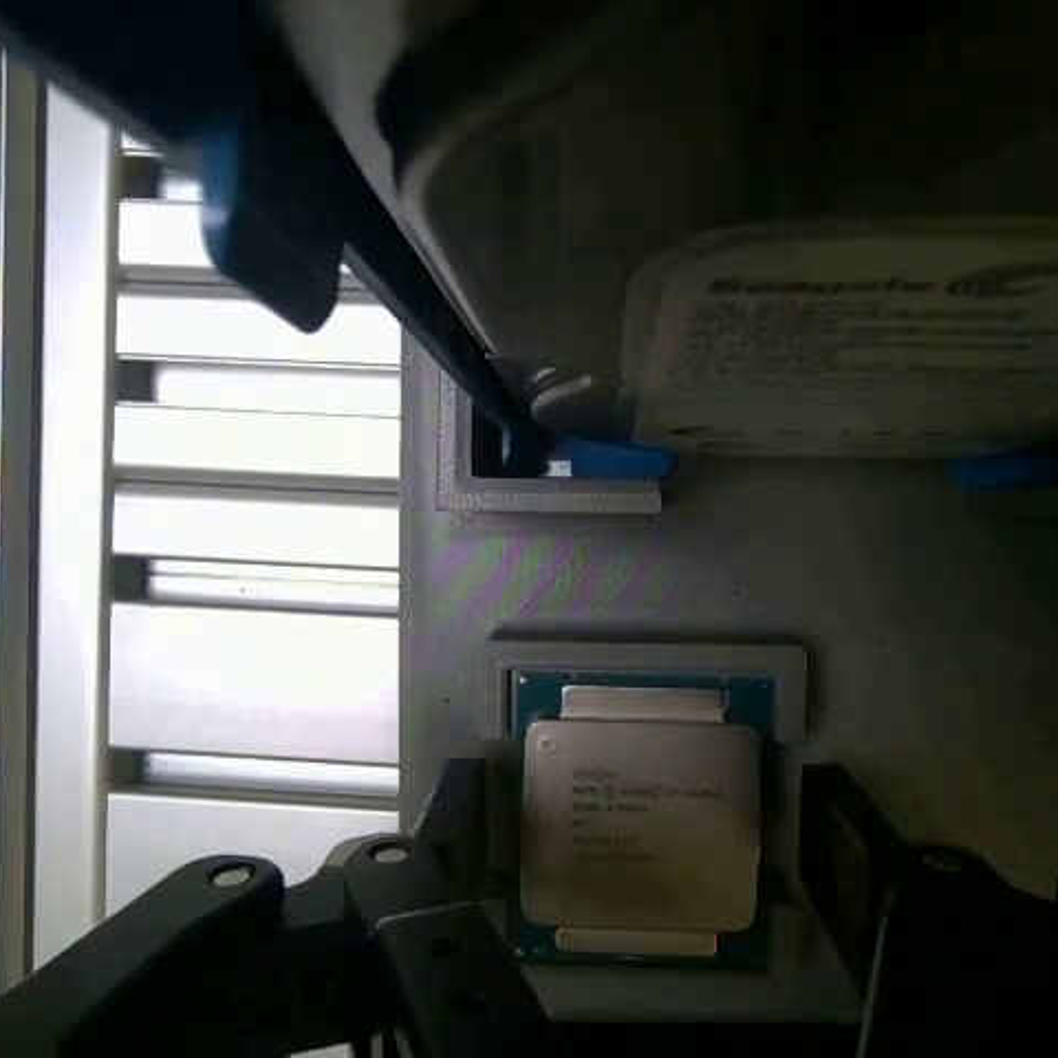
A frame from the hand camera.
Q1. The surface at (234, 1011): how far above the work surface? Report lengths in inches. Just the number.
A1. 3.3

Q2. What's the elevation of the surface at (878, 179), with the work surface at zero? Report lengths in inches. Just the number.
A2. 5.0

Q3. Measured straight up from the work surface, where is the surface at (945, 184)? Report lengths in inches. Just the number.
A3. 5.0

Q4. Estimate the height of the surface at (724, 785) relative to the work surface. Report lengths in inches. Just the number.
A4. 0.7

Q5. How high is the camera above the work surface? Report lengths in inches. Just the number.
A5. 6.6

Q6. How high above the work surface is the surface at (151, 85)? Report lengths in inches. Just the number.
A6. 5.4

